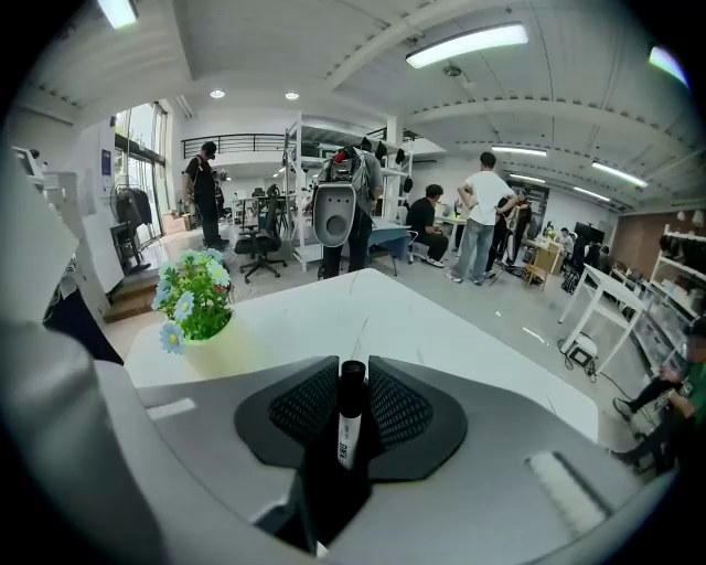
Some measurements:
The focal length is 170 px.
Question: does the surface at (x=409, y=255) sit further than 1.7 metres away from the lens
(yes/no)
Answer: yes

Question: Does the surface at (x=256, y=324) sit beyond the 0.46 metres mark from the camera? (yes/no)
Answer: no

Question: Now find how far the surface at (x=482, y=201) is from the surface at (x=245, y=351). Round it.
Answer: 2.5 metres

